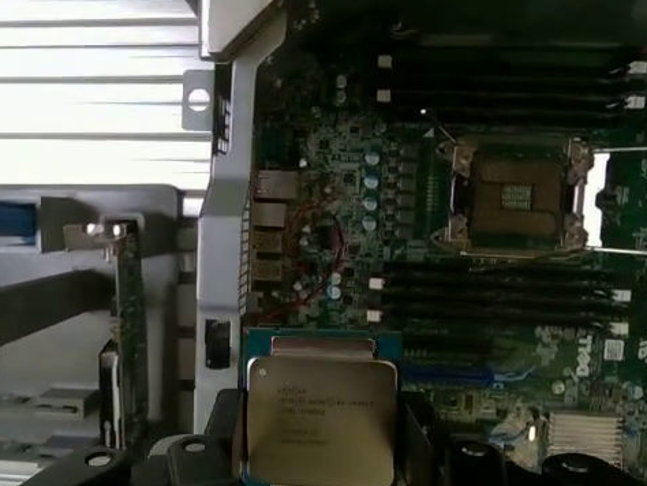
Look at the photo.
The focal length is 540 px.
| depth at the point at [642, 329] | 14.1 inches |
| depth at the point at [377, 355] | 5.6 inches |
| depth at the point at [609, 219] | 14.1 inches |
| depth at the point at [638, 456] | 14.3 inches |
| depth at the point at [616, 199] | 14.0 inches |
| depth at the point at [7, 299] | 10.5 inches |
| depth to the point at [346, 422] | 5.4 inches |
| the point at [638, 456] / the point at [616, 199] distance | 6.7 inches |
